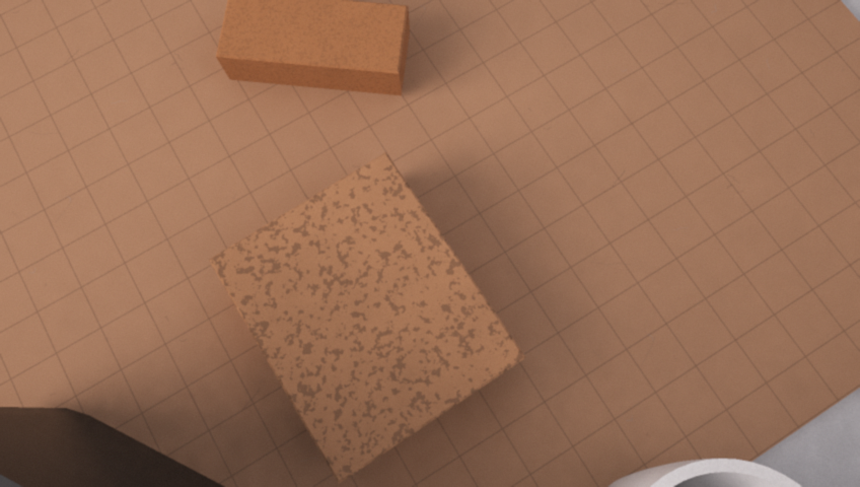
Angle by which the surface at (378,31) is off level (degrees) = 0
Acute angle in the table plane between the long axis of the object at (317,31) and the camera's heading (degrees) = 81
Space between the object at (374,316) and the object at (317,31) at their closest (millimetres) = 39
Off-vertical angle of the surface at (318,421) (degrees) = 90
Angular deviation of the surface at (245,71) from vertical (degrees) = 0
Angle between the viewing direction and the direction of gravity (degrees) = 15
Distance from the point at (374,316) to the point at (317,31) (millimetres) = 125
